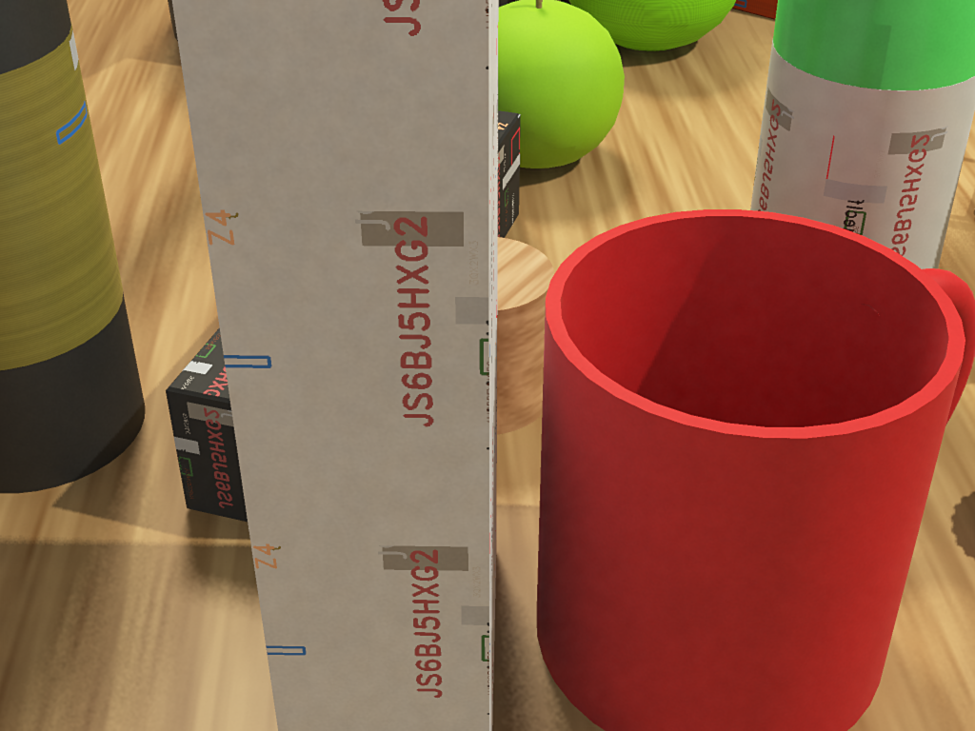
From where the camera stands, is the spot at pixel [529, 571] or the mug near [735, 519] closer? Answer in a sentence. The mug near [735, 519] is closer to the camera.
From where the camera stands, is the spot at pixel [407, 64] or the spot at pixel [582, 386] closer? Answer in a sentence. The spot at pixel [407, 64] is closer to the camera.
From where the camera stands, is the spot at pixel [549, 480] or the spot at pixel [504, 303] closer? Answer in a sentence. The spot at pixel [549, 480] is closer to the camera.
From where the camera stands, is the spot at pixel [135, 476] or the spot at pixel [710, 185] closer? Answer in a sentence. The spot at pixel [135, 476] is closer to the camera.
